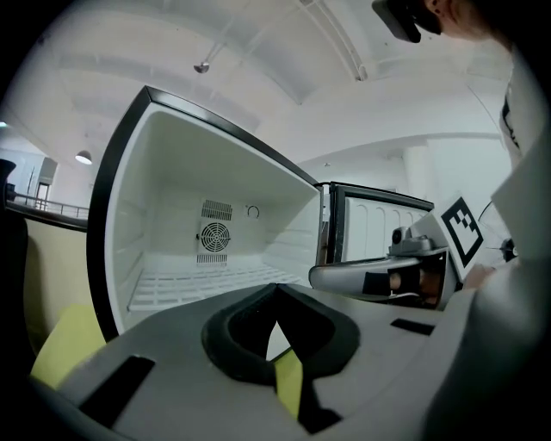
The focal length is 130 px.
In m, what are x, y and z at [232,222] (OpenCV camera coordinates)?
(-0.134, 0.009, 0.383)

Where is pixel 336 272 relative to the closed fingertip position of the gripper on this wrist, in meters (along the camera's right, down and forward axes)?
(0.048, -0.003, 0.002)

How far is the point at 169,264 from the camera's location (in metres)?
0.254

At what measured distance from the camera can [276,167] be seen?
22.6 cm

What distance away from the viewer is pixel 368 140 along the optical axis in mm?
1192

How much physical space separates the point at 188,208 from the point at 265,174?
0.214 metres

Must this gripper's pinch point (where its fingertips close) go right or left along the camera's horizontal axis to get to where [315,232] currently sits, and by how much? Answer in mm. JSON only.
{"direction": "right", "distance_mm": 92}

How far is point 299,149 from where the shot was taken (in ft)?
6.312

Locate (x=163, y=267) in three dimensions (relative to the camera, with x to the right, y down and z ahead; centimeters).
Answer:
(-27.2, 11.4, 24.2)

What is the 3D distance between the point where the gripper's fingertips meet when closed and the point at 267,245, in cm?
33.4

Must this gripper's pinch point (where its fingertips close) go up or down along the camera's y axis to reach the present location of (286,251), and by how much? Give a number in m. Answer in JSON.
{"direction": "down", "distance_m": 0.043}

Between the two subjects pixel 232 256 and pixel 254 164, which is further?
pixel 232 256

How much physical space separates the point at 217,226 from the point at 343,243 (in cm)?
33.4

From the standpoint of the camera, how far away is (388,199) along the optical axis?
0.301 metres

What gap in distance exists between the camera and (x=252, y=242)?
1.420ft

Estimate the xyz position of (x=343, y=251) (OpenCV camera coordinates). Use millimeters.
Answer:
(164, 77, 294)

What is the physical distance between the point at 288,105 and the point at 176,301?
122.79 inches

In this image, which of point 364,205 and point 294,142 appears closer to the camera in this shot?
point 364,205

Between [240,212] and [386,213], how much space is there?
43.5 centimetres

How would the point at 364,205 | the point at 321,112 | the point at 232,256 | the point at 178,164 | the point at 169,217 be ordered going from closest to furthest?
the point at 178,164, the point at 169,217, the point at 364,205, the point at 232,256, the point at 321,112

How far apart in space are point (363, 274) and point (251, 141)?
22.0cm

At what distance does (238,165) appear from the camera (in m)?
0.220

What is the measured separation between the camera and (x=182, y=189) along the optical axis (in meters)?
0.281

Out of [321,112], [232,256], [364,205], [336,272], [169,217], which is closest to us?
[336,272]

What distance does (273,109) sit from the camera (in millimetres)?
2222

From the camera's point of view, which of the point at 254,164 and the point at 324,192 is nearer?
the point at 254,164

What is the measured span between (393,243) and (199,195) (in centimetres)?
41.3
